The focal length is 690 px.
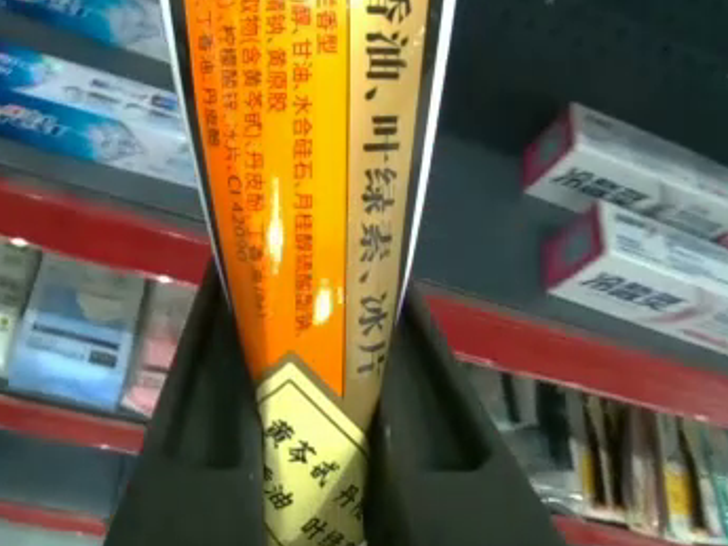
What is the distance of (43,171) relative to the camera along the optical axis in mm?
375

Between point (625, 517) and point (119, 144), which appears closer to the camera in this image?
point (119, 144)

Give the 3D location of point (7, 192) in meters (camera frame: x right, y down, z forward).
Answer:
(-0.199, -0.045, 0.365)

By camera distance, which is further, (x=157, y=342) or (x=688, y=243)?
(x=157, y=342)

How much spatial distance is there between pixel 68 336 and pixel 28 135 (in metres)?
0.379

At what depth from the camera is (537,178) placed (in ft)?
1.772

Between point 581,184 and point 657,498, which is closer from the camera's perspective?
point 581,184

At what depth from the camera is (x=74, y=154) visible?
0.385 m

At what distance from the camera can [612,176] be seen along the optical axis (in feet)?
1.744

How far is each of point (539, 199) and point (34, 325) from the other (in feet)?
1.658

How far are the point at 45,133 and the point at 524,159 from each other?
0.354 m

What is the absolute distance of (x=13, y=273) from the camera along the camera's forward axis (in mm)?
727

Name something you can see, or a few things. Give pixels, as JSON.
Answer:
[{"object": "box", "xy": [296, 140]}]

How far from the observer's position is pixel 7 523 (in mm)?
1013

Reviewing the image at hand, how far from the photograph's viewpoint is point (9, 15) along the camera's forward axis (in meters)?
0.416

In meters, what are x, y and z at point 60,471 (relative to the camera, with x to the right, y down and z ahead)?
(-0.477, 0.315, 1.030)

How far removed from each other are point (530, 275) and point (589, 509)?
56.9 centimetres

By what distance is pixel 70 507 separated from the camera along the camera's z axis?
1018mm
